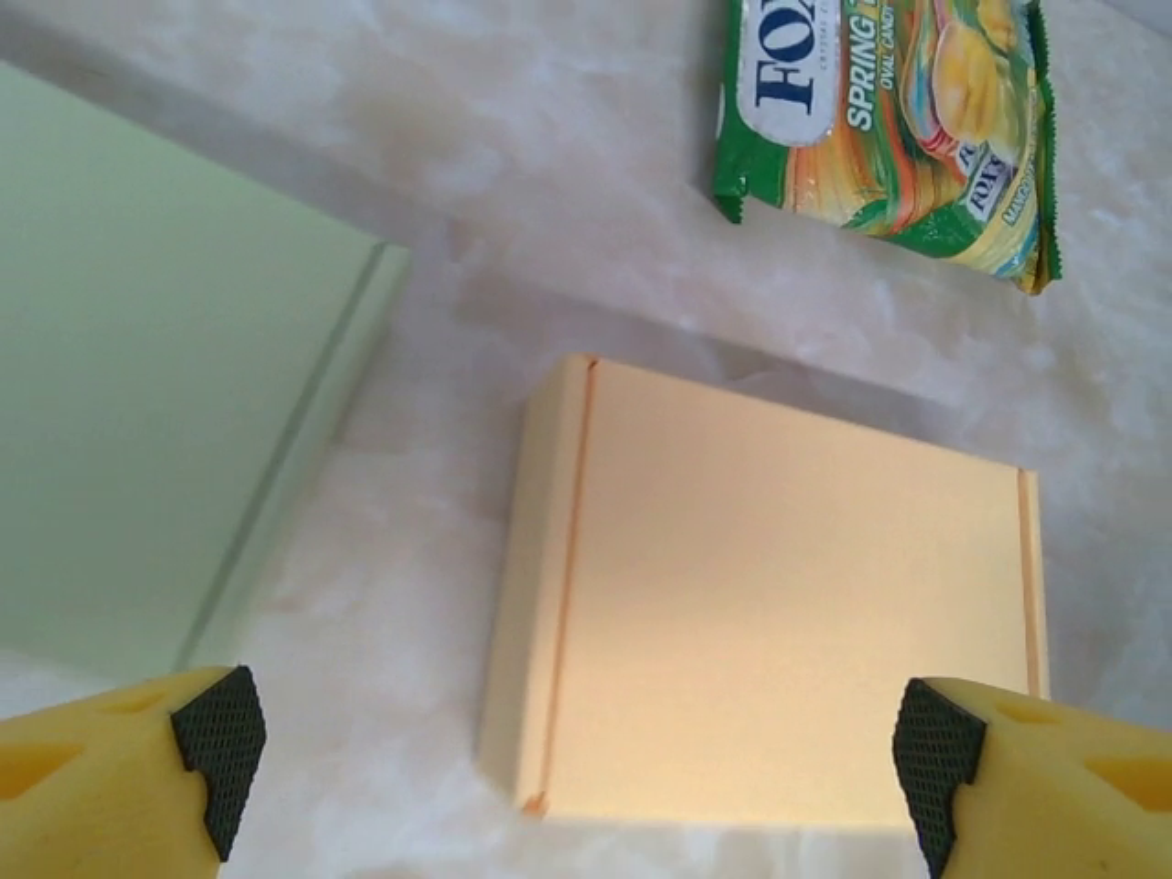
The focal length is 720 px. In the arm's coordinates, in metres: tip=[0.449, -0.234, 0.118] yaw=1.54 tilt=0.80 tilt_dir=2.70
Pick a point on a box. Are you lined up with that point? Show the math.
Box: pixel (738, 572)
Going straight down, the gripper lands at: (427, 672)
Gap right in the picture ≈ 0.065 m
Gap up in the picture ≈ 0.024 m
Picture right, in the arm's axes = (cos(yaw), sin(yaw)) = (cos(1.54), sin(1.54)) = (0.031, 1.000)
Picture up, in the arm's axes = (-sin(yaw), cos(yaw)) = (-1.000, 0.031)
Move = gap right · picture right + gap up · picture up = 0.065 · (0.031, 1.000) + 0.024 · (-1.000, 0.031) = (-0.022, 0.066) m
New position = tip + move = (0.449, -0.234) + (-0.022, 0.066) = (0.427, -0.168) m
Distance to move = √((-0.022)² + 0.066²) = 0.070 m
Lined up (within 0.02 m)? 0.070 ≥ 0.02, so no
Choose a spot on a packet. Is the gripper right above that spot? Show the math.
Packet: pixel (892, 119)
Going straight down, the gripper lands at: (427, 672)
Gap right in the picture ≈ 0.143 m
Gap up in the picture ≈ 0.185 m
Picture right, in the arm's axes = (cos(yaw), sin(yaw)) = (cos(1.54), sin(1.54)) = (0.031, 1.000)
Picture up, in the arm's axes = (-sin(yaw), cos(yaw)) = (-1.000, 0.031)
Move = gap right · picture right + gap up · picture up = 0.143 · (0.031, 1.000) + 0.185 · (-1.000, 0.031) = (-0.181, 0.149) m
New position = tip + move = (0.449, -0.234) + (-0.181, 0.149) = (0.268, -0.085) m
Distance to move = √((-0.181)² + 0.149²) = 0.234 m
Lined up (within 0.02 m)? 0.234 ≥ 0.02, so no
